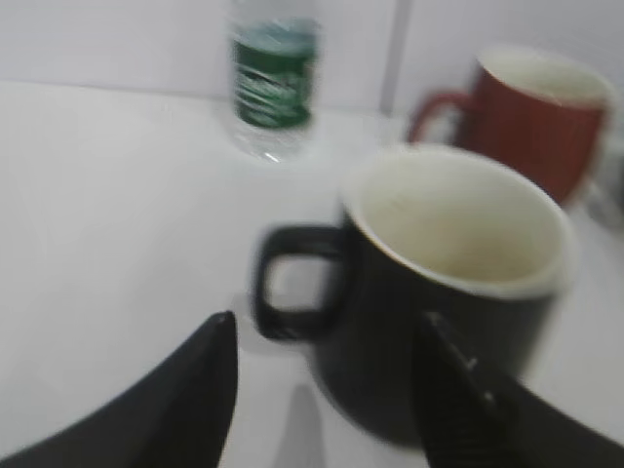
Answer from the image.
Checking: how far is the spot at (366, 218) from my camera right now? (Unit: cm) 19.5 cm
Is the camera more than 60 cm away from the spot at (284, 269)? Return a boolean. False
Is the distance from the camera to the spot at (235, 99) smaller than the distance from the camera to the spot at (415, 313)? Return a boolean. False
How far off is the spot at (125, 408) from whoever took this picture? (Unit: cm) 7.6 cm
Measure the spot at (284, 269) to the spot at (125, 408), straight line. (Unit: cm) 18.5 cm
